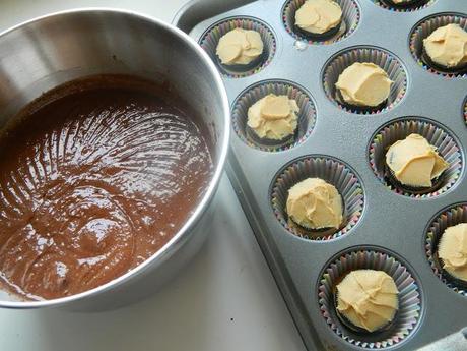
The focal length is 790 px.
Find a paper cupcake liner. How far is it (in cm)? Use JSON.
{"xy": [404, 297], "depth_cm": 51.4}
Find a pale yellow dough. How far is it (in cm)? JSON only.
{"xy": [415, 162], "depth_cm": 54.6}
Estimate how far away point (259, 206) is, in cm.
53.5
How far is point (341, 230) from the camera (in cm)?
53.9
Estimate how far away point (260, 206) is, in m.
0.534
